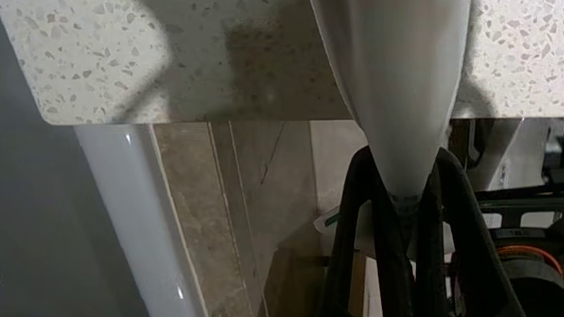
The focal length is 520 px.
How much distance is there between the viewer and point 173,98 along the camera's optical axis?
252 mm

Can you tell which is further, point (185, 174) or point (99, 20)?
point (185, 174)

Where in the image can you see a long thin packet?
(387, 12)

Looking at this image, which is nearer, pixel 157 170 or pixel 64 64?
pixel 64 64

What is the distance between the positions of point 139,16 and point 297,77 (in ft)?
0.231

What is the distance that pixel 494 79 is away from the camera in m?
0.219

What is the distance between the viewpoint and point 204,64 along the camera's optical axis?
0.240 m

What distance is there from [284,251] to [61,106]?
661 mm

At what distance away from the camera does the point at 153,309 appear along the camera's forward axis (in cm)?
68.5

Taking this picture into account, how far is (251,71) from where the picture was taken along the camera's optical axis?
0.778 ft

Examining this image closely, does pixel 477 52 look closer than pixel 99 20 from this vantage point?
Yes

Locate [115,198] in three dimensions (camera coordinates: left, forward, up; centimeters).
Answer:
(17.7, 59.2, -4.4)

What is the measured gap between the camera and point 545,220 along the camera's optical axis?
0.400 m

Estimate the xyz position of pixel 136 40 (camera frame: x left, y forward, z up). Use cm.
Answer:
(6.2, 24.0, 5.1)

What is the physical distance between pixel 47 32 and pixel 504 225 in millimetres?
347

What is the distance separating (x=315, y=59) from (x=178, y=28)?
0.195ft

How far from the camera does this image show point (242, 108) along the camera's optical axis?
248 mm

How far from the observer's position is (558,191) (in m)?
0.395
